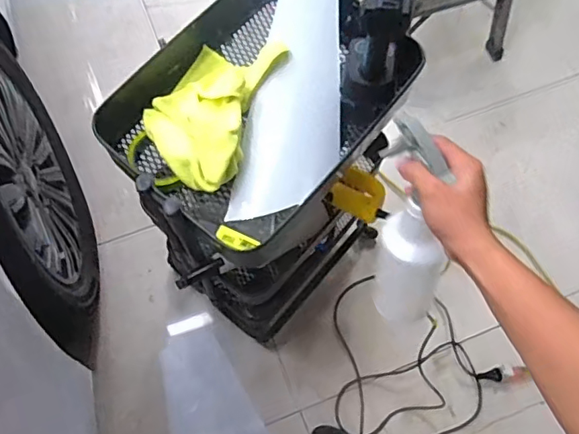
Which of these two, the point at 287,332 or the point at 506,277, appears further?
the point at 287,332

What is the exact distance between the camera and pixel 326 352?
1.33 metres

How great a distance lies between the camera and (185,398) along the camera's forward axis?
4.305ft

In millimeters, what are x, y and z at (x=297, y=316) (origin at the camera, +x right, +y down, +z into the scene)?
(20, 254, 1343)

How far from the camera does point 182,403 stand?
1.31m

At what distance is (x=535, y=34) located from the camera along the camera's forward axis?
1.66 metres

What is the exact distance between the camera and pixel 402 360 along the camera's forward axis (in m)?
1.30

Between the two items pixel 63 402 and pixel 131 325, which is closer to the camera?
pixel 63 402

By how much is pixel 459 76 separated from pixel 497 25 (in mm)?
185

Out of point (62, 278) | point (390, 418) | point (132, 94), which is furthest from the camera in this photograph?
point (390, 418)

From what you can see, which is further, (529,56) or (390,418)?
(529,56)

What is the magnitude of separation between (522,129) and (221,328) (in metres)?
1.07

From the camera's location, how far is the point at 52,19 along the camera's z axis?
1.67 m

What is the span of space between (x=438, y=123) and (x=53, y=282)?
3.867 feet

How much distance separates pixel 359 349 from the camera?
1.33 meters

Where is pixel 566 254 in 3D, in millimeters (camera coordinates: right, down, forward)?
(814, 111, 1551)

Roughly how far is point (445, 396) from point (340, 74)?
88.2 cm

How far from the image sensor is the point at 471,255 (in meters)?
0.50

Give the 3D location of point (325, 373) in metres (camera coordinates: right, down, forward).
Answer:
(0.090, 0.390, 1.319)

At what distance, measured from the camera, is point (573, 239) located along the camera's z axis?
154.0cm

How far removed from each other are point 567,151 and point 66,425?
4.942ft

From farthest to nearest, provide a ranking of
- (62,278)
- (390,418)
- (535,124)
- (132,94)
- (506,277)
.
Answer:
(535,124) → (390,418) → (62,278) → (132,94) → (506,277)

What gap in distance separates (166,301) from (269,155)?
77.0cm
